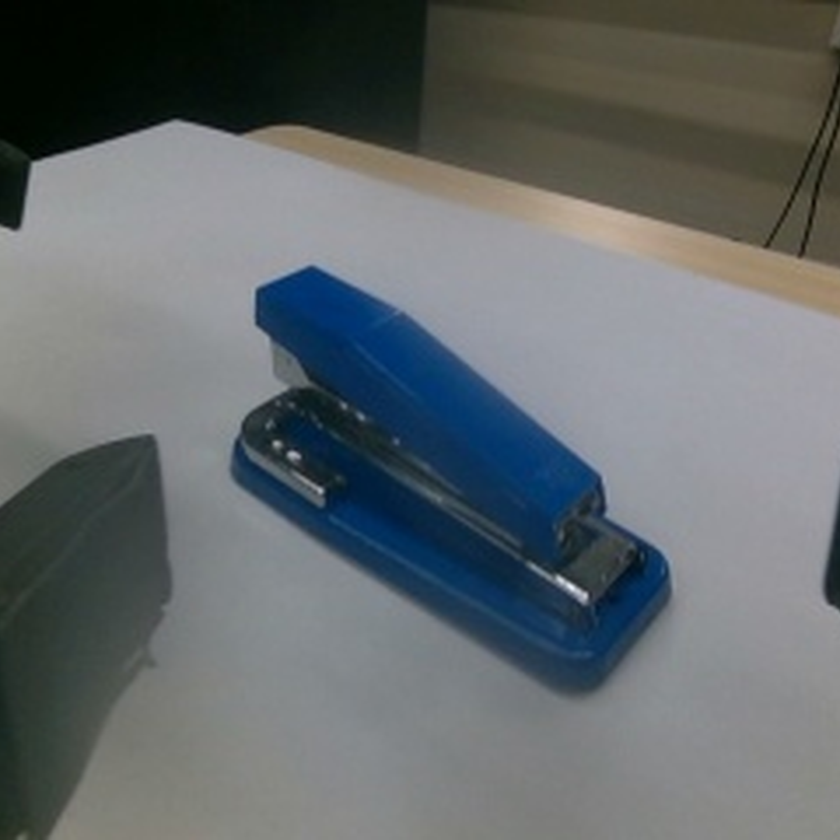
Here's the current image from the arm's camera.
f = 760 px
[request] In the real world, how long is the stapler? (Unit: meters) Leave out the unit.
[reply] 0.130
